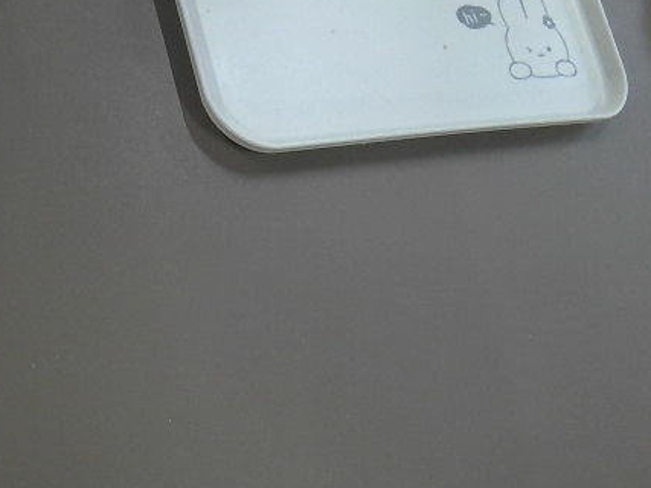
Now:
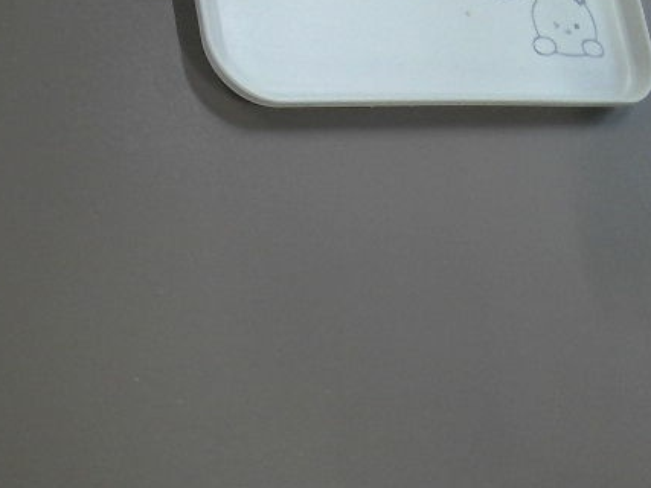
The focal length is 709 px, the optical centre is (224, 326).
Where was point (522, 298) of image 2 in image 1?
[523, 310]
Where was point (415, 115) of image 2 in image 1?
[405, 146]
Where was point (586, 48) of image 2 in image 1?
[559, 68]
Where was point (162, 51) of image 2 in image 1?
[165, 110]
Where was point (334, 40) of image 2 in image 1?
[323, 84]
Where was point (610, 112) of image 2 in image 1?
[588, 127]
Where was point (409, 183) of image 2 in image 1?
[406, 211]
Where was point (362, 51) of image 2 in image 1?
[350, 92]
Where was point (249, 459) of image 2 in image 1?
[281, 487]
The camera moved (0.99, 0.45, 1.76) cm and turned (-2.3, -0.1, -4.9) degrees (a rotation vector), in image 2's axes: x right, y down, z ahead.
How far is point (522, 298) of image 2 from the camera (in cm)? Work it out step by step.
In image 1: (523, 310)
Lens distortion: small
Corrected for the turn = (523, 310) rotated by (2.3, 0.1, 4.9) degrees = (526, 307)
Shift in y = 307 - 298 = 9 px, too small to triangulate
Estimated depth ≈ 38.6 cm
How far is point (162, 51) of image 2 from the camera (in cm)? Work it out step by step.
In image 1: (165, 110)
Lens distortion: small
Corrected for the turn = (165, 110) rotated by (2.3, 0.1, 4.9) degrees = (186, 74)
Shift in x = 186 - 162 = 24 px
Pixels from centre = 186 - 224 = -38 px
Depth = (focal length · move right - pixels from centre · move ahead) / shift = (709 · 0.99 - (-38) · 1.76) / 24 = (701.91 - (-66.88)) / 24 = 768.79 / 24 = 32.0 cm
